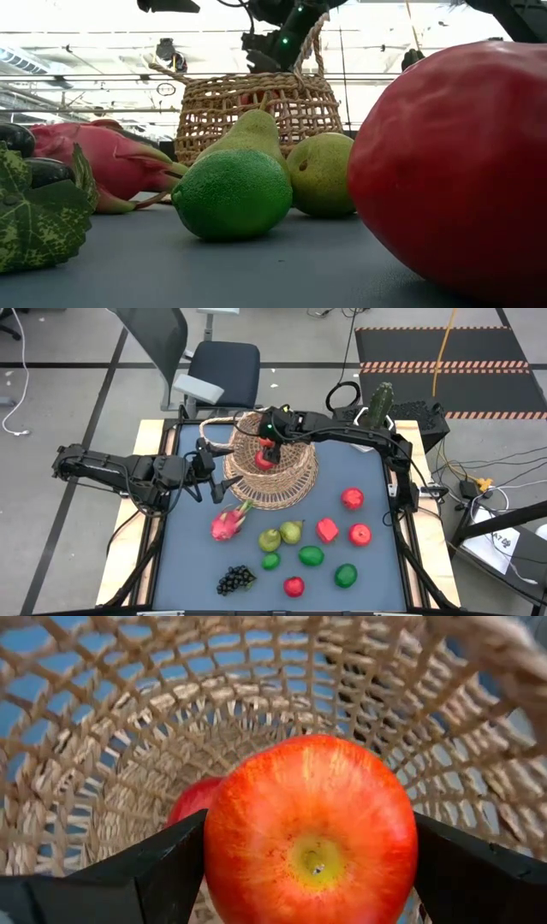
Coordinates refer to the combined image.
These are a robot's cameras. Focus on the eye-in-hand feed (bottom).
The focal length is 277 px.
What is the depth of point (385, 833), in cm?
7.7
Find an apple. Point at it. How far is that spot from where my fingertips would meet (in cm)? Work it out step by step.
Where the fingertips would meet: pixel (301, 818), depth ≈ 10.9 cm
Apple: pixel (311, 833), depth ≈ 7.7 cm
Ahead = object depth − fingertip depth = 7.7 − 10.9 = -3.2 cm
Right of the fingertips ≈ 0.0 cm
Down from the fingertips ≈ -0.1 cm
Straight-line distance = √(ahead² + right² + down²) = √((-3.2)² + 0.0² + (-0.1)²) = 3.2 cm
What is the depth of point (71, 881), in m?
0.042
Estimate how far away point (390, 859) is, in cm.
7.7
